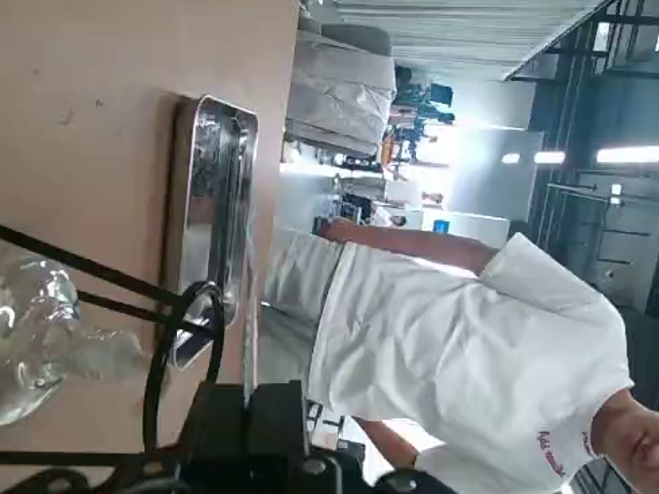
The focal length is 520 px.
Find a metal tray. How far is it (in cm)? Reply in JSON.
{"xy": [215, 132], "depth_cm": 56.0}
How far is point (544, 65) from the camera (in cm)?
563.2
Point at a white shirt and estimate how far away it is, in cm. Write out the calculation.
Position in the image: (503, 359)
Edge pixels: (338, 266), (588, 429)
Size in pixels = √((588 − 338)² + (429 − 266)²) = 298 px
Physical size ≈ 52.9 cm
Depth = focal length × physical size / size in pixels = 520 × 52.9 / 298 = 92.3 cm
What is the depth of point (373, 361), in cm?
99.2
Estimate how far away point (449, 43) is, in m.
5.551
